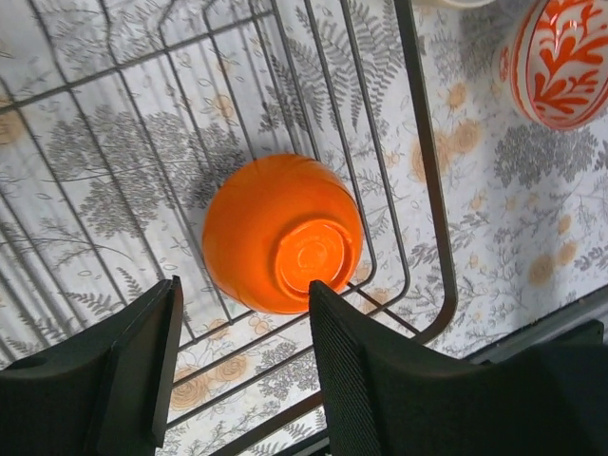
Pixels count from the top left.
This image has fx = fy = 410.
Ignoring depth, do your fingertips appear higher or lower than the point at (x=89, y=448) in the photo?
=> Higher.
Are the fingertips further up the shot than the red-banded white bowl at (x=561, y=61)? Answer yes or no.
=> No.
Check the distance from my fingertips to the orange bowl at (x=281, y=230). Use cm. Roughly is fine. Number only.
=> 10
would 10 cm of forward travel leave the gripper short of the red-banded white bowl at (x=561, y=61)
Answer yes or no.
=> Yes.
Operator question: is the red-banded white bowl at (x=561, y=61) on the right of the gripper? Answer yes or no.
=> Yes.
